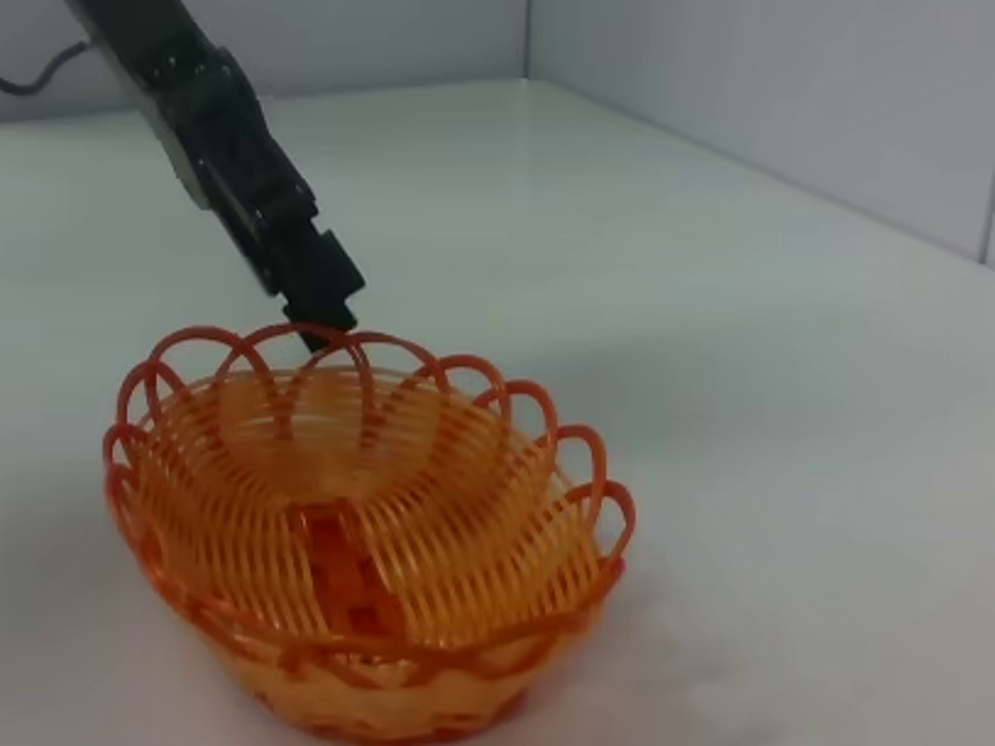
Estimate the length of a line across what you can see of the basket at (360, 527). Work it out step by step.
True span ~ 12.3 cm
Edge pixels: (109, 476), (604, 596)
Span in the image = sqrt((604 - 109)**2 + (596 - 476)**2) = 509 px
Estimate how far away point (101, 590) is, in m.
0.397
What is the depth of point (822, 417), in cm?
50.0
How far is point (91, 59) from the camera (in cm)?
86.7
